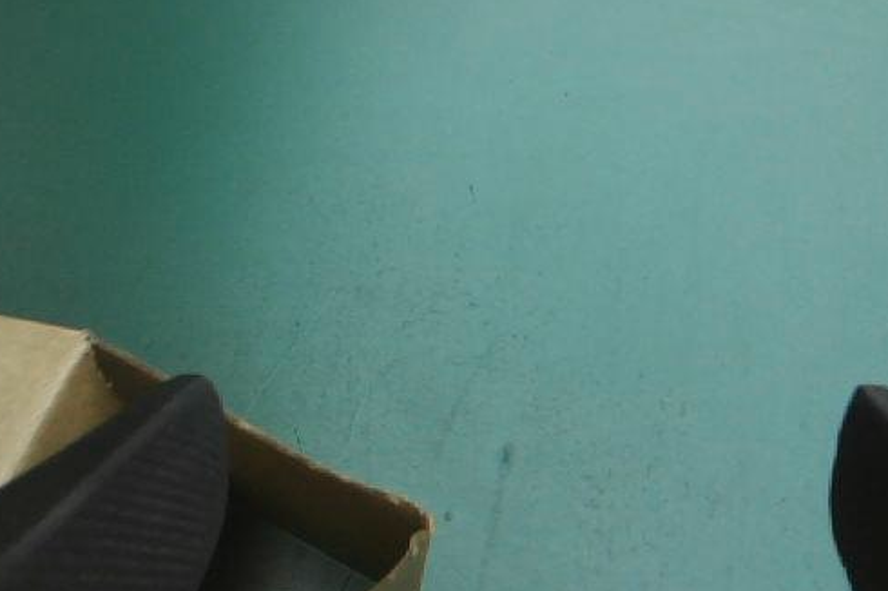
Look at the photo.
[request] Along the approach axis only, how far from the fingertips to the box at (334, 512)?
[reply] about 6.8 inches
[request] How far to the left or right of where the gripper is pointing is the box at (334, 512)?
[reply] 2.9 inches to the left
